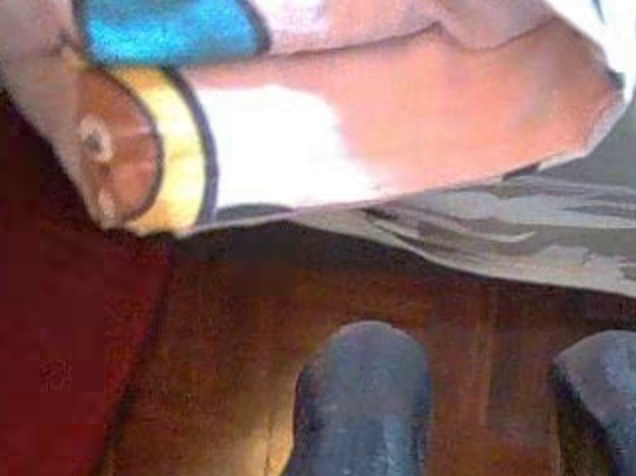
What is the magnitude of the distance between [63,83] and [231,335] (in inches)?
18.30

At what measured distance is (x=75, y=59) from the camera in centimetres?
25.0

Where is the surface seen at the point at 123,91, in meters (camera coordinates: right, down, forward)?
(-0.055, -0.042, 0.249)

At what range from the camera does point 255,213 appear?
0.844ft

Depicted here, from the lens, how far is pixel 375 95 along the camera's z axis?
246 mm

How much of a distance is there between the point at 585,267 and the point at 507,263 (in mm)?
44

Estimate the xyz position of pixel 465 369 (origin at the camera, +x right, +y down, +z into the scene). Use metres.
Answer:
(0.125, 0.112, 0.676)

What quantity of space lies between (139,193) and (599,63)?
138mm

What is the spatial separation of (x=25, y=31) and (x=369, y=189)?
10.9 cm

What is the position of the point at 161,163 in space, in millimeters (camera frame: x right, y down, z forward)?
(-45, -21, 251)

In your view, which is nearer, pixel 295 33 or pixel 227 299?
pixel 295 33

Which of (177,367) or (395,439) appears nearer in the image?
(395,439)

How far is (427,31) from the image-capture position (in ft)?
0.78

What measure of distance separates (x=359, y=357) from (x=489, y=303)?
603mm

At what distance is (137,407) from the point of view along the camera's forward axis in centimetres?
70.2

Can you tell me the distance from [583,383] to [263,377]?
0.62 meters

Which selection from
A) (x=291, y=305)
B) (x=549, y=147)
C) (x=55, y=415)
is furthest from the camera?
(x=291, y=305)

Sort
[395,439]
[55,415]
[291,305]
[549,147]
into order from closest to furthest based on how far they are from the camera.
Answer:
[395,439], [549,147], [55,415], [291,305]

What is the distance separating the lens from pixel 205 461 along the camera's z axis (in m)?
0.69

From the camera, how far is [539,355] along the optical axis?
2.177 feet

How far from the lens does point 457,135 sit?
244mm

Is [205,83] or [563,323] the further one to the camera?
[563,323]

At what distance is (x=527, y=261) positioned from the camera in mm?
448
